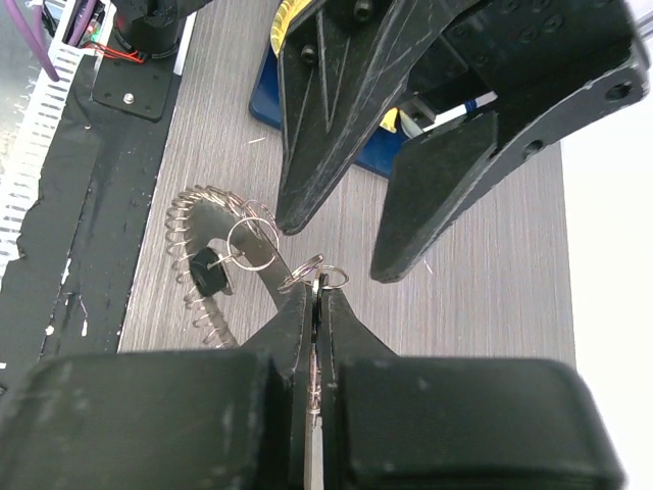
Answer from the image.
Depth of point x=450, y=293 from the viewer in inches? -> The camera is 22.8 inches from point x=450, y=293.
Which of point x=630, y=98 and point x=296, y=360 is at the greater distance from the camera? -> I think point x=630, y=98.
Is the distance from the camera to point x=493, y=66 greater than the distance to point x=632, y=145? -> No.
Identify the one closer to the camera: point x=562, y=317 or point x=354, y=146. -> That's point x=354, y=146.
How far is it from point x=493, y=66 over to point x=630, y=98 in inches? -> Roughly 1.9 inches in a straight line.
